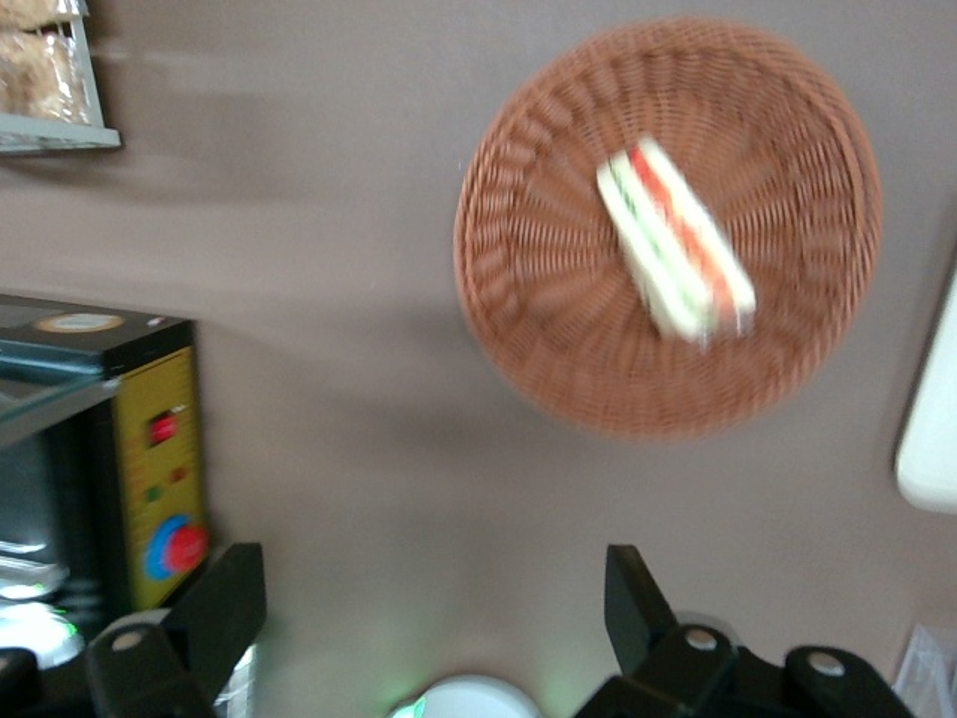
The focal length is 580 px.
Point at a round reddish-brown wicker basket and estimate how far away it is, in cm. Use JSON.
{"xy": [554, 299], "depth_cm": 47.4}
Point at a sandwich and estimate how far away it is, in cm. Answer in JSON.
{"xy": [676, 240], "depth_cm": 37.1}
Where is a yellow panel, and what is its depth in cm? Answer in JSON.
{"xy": [144, 448], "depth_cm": 48.2}
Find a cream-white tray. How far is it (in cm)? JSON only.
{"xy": [929, 434], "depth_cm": 47.8}
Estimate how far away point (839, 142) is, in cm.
37.7
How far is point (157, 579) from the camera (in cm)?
52.0
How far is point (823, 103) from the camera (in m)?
0.368
